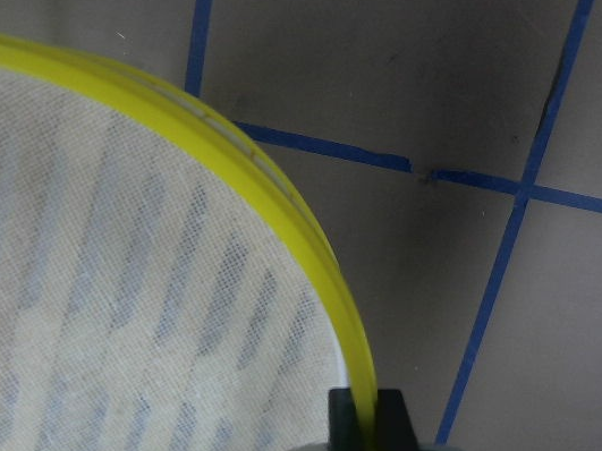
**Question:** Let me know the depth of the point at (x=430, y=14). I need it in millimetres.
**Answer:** 330 millimetres

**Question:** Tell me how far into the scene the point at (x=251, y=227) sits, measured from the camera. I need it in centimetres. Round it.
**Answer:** 16 centimetres

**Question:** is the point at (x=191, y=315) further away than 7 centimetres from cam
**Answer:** yep

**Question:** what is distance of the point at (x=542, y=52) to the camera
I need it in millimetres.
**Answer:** 336 millimetres

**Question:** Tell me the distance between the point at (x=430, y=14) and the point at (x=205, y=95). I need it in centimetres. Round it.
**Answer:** 15 centimetres

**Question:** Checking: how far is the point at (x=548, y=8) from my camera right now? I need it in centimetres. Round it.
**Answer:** 33 centimetres

